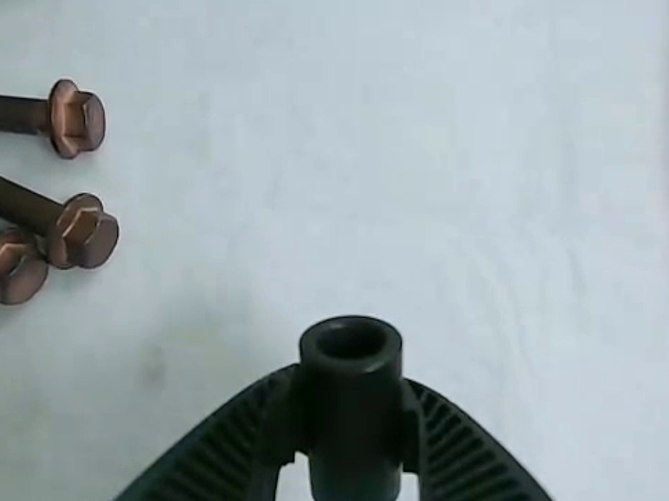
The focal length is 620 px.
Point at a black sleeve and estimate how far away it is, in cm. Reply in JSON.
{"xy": [353, 413], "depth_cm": 11.8}
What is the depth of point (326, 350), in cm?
12.8
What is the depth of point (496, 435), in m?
0.174
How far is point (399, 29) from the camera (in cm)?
20.8
